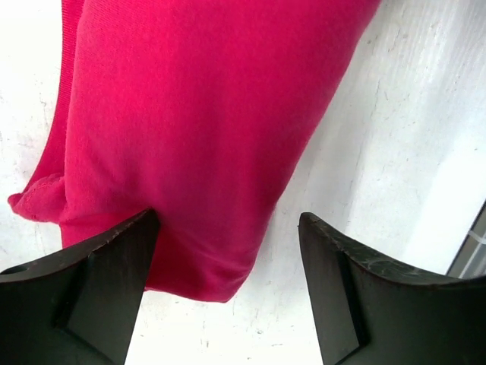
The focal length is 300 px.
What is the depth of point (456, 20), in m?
0.144
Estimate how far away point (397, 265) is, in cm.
8.2
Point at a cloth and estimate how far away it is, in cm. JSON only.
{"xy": [193, 102], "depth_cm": 11.6}
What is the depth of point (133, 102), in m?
0.120
